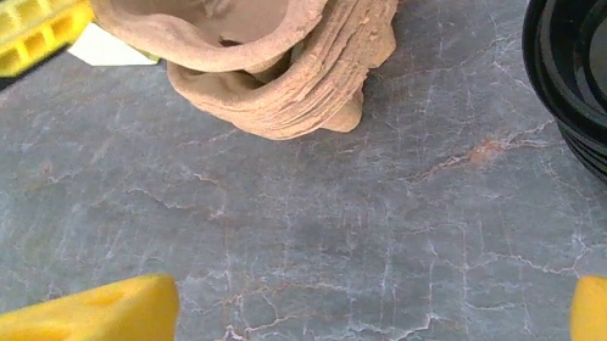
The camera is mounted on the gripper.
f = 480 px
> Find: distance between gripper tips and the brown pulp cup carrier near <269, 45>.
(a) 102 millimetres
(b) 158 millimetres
a
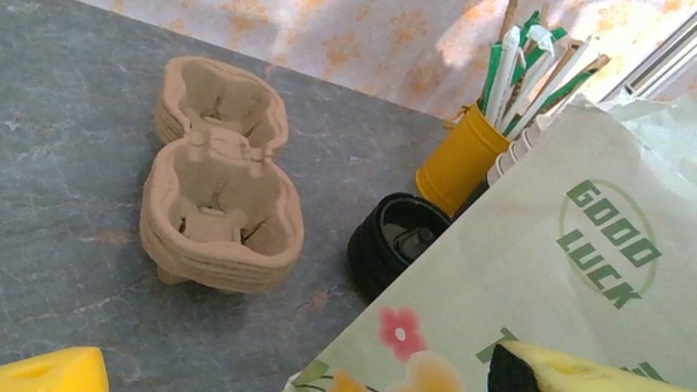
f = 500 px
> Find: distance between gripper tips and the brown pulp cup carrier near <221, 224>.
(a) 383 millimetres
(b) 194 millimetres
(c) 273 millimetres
c
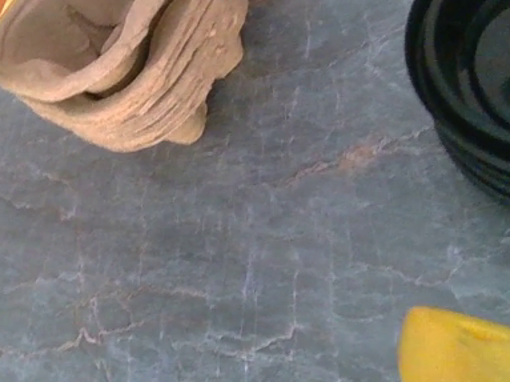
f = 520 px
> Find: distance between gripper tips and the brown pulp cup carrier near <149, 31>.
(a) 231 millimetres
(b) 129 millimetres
b
